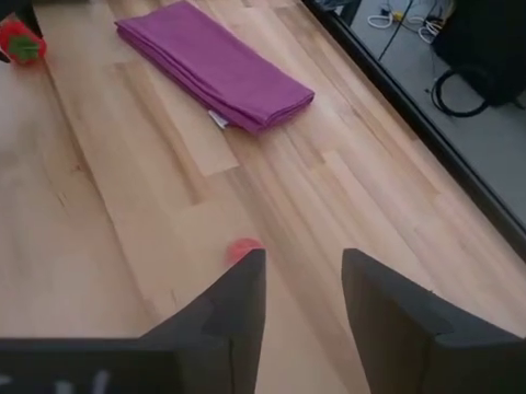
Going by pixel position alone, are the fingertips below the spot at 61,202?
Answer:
Yes.
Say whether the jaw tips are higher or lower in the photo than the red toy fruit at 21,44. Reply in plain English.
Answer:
In the photo, the jaw tips appear lower than the red toy fruit at 21,44.
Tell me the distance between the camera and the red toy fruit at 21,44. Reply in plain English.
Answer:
The distance from the camera to the red toy fruit at 21,44 is 34.6 centimeters.
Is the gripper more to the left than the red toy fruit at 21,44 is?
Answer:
No.
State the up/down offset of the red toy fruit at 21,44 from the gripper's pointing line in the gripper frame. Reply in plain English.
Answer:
To line the gripper up with the red toy fruit at 21,44 in its own frame, it must move 7.6 centimeters up.
